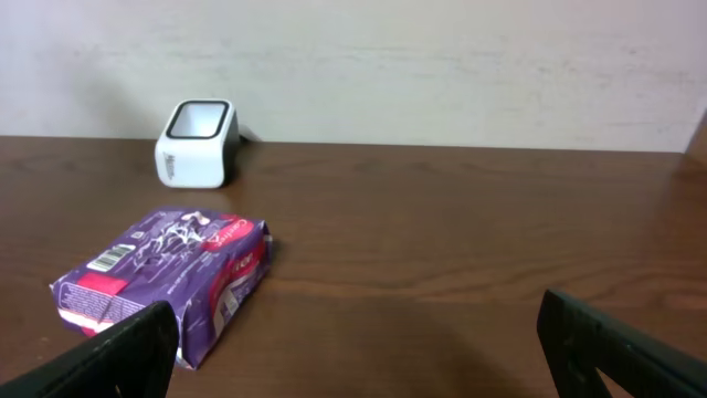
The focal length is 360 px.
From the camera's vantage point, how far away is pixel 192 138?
45.7 centimetres

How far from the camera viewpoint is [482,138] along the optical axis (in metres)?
0.593

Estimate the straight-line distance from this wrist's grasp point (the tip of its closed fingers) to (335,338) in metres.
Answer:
0.203

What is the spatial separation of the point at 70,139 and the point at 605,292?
0.793 m

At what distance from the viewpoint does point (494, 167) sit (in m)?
0.537

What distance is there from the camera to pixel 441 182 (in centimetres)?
49.6

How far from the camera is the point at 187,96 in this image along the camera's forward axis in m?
0.573

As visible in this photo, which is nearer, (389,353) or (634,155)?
(389,353)

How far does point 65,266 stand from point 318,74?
400 mm

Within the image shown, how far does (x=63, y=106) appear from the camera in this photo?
588mm

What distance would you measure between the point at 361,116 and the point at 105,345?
54.0cm

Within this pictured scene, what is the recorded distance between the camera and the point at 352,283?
0.334m

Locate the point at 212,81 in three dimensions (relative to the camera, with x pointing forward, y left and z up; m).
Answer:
(0.558, 0.215, 0.182)

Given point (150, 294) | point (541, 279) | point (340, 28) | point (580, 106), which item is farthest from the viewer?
point (580, 106)

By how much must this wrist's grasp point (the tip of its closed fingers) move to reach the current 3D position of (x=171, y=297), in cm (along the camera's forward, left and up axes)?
(14.6, 12.1, -3.3)

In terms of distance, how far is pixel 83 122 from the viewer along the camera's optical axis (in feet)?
1.970

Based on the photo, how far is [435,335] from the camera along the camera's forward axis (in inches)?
11.23

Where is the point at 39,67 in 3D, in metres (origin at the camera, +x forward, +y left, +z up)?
(0.557, 0.488, 0.203)

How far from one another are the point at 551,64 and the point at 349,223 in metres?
0.397

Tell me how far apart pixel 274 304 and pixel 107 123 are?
49.9 cm

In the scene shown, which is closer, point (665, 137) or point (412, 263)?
point (412, 263)

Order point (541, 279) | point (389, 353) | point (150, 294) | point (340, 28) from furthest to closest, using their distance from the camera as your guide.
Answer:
1. point (340, 28)
2. point (541, 279)
3. point (389, 353)
4. point (150, 294)

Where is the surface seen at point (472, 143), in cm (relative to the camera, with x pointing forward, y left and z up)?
(59.7, -20.3, 9.1)

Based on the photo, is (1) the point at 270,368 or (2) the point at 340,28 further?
(2) the point at 340,28

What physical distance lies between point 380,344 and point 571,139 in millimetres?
508

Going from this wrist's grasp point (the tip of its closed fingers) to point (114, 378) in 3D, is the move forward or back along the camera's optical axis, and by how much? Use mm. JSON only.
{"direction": "back", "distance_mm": 22}

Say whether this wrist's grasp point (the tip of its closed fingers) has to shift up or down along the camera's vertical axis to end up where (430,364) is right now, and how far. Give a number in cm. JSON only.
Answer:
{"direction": "down", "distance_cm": 8.8}
